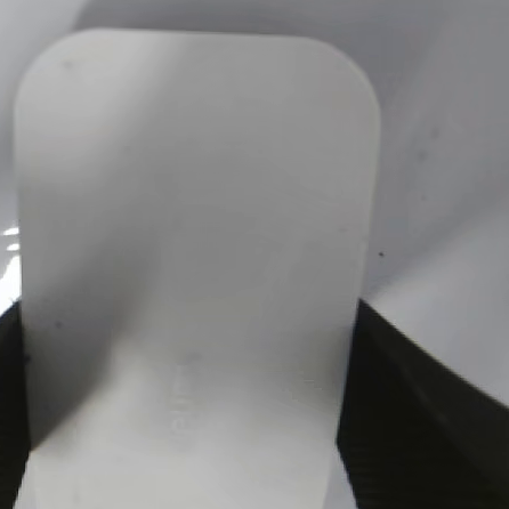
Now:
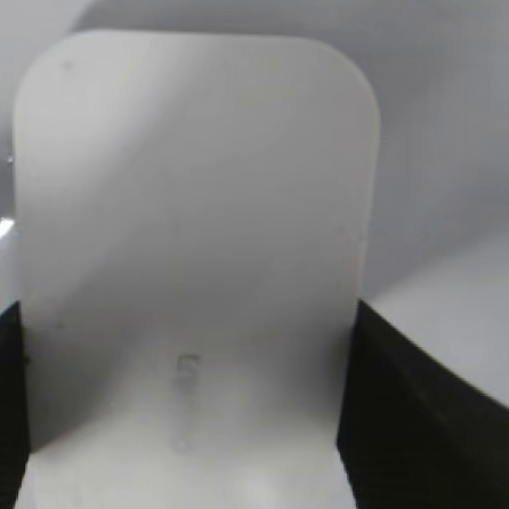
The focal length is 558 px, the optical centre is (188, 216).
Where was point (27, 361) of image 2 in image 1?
on the gripper
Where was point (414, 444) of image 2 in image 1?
on the gripper
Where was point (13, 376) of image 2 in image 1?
on the gripper
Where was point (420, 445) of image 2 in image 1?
on the gripper
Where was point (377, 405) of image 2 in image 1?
on the gripper
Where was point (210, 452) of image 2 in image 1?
out of view
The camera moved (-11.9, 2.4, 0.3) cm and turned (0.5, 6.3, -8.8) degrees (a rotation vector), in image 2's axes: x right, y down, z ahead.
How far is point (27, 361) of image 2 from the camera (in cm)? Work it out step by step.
Same point in image 1: it moves with the camera, so can't triangulate
Depth by eye ≈ 10.3 cm
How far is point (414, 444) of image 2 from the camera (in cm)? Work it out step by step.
Same point in image 1: it moves with the camera, so can't triangulate
Depth by eye ≈ 7.8 cm
